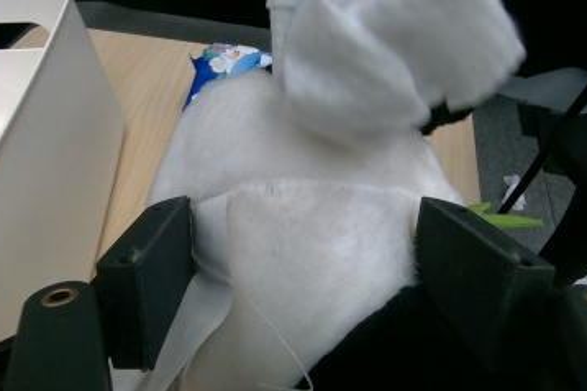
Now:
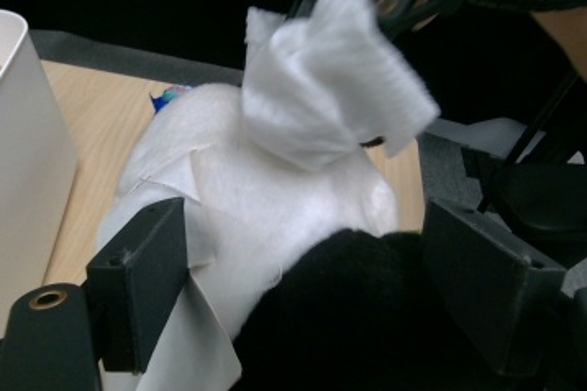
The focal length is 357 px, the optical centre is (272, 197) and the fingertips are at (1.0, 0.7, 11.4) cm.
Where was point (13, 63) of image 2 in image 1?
[59, 32]
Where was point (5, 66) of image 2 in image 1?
[52, 35]
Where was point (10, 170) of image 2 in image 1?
[65, 133]
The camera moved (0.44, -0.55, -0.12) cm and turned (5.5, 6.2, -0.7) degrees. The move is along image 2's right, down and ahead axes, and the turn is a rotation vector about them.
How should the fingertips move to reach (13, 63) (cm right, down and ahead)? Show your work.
Same point in image 1: (59, 32)
Lens distortion: small
Without the rotation = (59, 32) rotated by (-5.5, -6.2, 0.7) degrees = (15, 59)
Shift in y = 59 - 63 = -4 px, too small to triangulate
Estimated depth ~ 24.1 cm
Right of the camera ~ -17.7 cm
Down from the camera ~ -9.2 cm
Offset = (right, down, depth) - fingertips = (-17.7, -9.2, 24.1) - (1.0, 0.7, 11.4) = (-18.7, -9.9, 12.7) cm
Between the fingers? no
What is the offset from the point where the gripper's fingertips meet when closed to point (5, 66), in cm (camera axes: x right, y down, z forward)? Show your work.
Same point in image 1: (52, 35)
Lens distortion: small
Without the rotation = (52, 35) rotated by (-5.5, -6.2, 0.7) degrees = (7, 61)
Shift in y = 61 - 66 = -5 px, too small to triangulate
Estimated depth ~ 23.1 cm
Right of the camera ~ -17.5 cm
Down from the camera ~ -8.6 cm
Offset = (right, down, depth) - fingertips = (-17.5, -8.6, 23.1) - (1.0, 0.7, 11.4) = (-18.5, -9.3, 11.7) cm
Between the fingers? no
